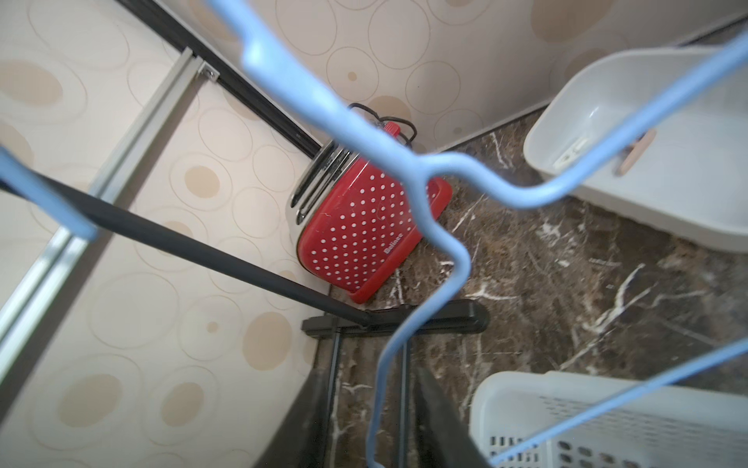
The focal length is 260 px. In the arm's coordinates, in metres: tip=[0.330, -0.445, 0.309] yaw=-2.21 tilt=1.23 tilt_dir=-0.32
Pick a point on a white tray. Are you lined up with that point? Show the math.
White tray: pixel (681, 190)
Where the gripper would land if lowered vertically: (547, 417)
Error right in the picture: about 0.186 m
Error up in the picture: about 0.183 m
Picture right, in the arm's axes = (cos(yaw), sin(yaw)) = (cos(-2.21), sin(-2.21)) = (-0.597, -0.803)
Picture up, in the arm's axes = (-sin(yaw), cos(yaw)) = (0.803, -0.597)
Move = error right * picture right + error up * picture up = 0.186 * (-0.597, -0.803) + 0.183 * (0.803, -0.597) = (0.036, -0.259) m
New position = tip + move = (0.330, -0.445) + (0.036, -0.259) = (0.366, -0.704) m
Length of the move = sqrt(0.036^2 + (-0.259)^2) = 0.261 m
Lined up (within 0.02 m)? 0.261 >= 0.02, so no
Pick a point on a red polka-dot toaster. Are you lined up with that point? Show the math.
Red polka-dot toaster: pixel (351, 225)
Where the gripper would land if lowered vertically: (547, 417)
Error right in the picture: about -0.169 m
Error up in the picture: about 0.242 m
Picture right, in the arm's axes = (cos(yaw), sin(yaw)) = (cos(-2.21), sin(-2.21)) = (-0.597, -0.803)
Picture up, in the arm's axes = (-sin(yaw), cos(yaw)) = (0.803, -0.597)
Move = error right * picture right + error up * picture up = -0.169 * (-0.597, -0.803) + 0.242 * (0.803, -0.597) = (0.295, -0.009) m
New position = tip + move = (0.330, -0.445) + (0.295, -0.009) = (0.625, -0.454) m
Length of the move = sqrt(0.295^2 + (-0.009)^2) = 0.295 m
Lined up (within 0.02 m)? 0.295 >= 0.02, so no
